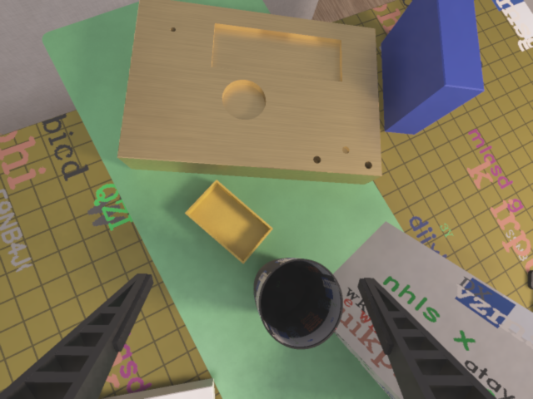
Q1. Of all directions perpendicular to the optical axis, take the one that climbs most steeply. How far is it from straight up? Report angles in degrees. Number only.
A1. 77

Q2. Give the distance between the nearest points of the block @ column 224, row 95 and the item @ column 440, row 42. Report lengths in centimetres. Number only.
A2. 2.3

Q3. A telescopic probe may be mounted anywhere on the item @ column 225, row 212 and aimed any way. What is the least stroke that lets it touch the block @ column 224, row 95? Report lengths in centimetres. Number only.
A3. 0.8

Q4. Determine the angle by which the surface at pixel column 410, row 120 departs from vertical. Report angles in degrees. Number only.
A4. 0

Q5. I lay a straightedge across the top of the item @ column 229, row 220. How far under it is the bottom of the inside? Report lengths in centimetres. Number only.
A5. 1.1

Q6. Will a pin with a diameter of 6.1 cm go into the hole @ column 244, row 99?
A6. no

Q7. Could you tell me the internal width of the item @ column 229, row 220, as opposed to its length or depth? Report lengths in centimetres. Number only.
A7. 3.5

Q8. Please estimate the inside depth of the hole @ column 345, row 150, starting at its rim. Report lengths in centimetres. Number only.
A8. 0.3

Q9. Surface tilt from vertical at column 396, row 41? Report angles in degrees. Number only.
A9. 0

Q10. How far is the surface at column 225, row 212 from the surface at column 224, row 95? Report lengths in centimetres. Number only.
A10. 10.1

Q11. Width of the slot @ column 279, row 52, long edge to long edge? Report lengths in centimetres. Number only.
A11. 4.3

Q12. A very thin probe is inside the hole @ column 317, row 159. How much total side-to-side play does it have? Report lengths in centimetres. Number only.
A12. 0.7

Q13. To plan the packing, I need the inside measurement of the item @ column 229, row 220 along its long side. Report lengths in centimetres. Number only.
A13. 6.0

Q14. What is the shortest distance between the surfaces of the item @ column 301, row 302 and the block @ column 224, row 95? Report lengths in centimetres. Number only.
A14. 7.1

